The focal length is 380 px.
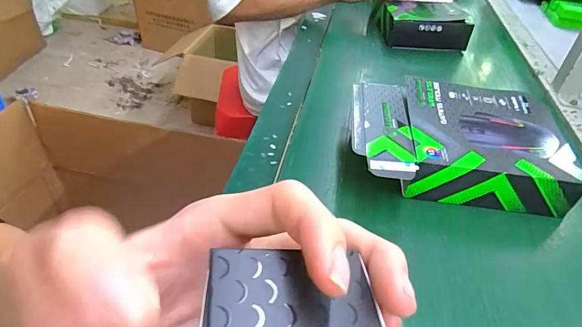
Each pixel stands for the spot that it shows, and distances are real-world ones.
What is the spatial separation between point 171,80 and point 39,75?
25.74 inches

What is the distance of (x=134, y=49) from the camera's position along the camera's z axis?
2.181m

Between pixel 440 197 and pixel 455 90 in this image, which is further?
pixel 455 90

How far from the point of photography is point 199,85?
203.4 centimetres

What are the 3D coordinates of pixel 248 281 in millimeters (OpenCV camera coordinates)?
(-13, 36, 116)

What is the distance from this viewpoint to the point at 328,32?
2.708ft

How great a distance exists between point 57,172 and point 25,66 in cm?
135.2

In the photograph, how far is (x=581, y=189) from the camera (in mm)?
378

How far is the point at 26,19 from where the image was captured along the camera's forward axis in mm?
1893

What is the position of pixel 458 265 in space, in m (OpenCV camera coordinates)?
(0.160, 0.098, 0.353)

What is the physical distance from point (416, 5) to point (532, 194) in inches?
20.85

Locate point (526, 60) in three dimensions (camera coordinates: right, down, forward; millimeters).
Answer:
(466, -203, 727)

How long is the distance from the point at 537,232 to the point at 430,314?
0.579 feet

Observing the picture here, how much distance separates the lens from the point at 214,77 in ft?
6.437

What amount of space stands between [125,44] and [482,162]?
226.4 cm

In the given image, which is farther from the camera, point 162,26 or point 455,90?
point 162,26

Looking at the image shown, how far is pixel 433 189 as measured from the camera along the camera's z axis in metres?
0.399

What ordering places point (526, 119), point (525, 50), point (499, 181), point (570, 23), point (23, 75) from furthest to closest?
point (23, 75) > point (570, 23) > point (525, 50) > point (526, 119) > point (499, 181)

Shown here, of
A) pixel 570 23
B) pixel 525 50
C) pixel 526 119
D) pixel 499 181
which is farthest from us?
pixel 570 23

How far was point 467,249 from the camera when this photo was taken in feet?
1.203

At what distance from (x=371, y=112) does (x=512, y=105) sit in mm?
179

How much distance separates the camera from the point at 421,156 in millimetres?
385

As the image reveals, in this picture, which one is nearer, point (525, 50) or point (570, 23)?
point (525, 50)
